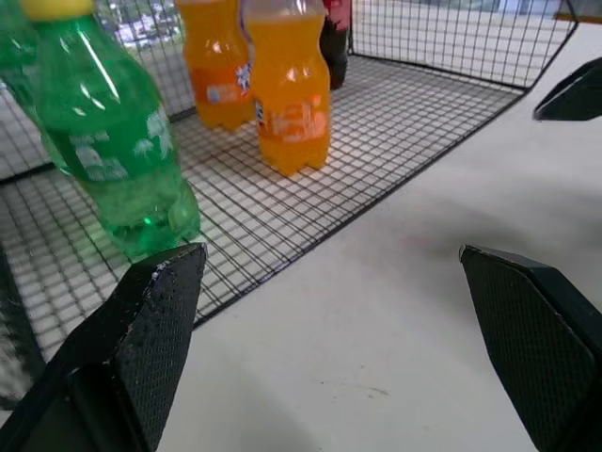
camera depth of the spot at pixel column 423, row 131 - 0.349 m
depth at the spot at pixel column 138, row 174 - 0.201 m
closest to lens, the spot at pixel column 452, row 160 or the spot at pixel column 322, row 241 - the spot at pixel column 322, row 241
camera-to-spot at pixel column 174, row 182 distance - 0.228 m
